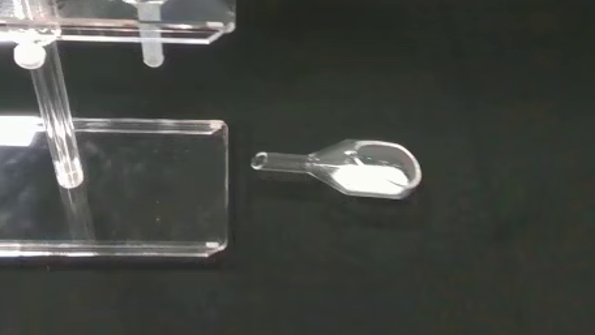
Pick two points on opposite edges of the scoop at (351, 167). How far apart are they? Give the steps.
Real size ≈ 10.8 cm
Edge pixels: (251, 162), (420, 171)
Size in pixels = sqrt((420 - 251)^2 + (171 - 162)^2) = 169 px
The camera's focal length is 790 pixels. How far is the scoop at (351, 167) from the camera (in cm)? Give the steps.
Distance from the camera = focal length * real size / size in pixels = 790 * 10.8 / 169 = 50.5 cm
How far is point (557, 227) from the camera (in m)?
0.501
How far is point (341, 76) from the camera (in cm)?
57.5
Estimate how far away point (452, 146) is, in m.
0.538
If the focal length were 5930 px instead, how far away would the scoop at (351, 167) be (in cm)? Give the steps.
Distance from the camera = focal length * real size / size in pixels = 5930 * 10.8 / 169 = 379.0 cm
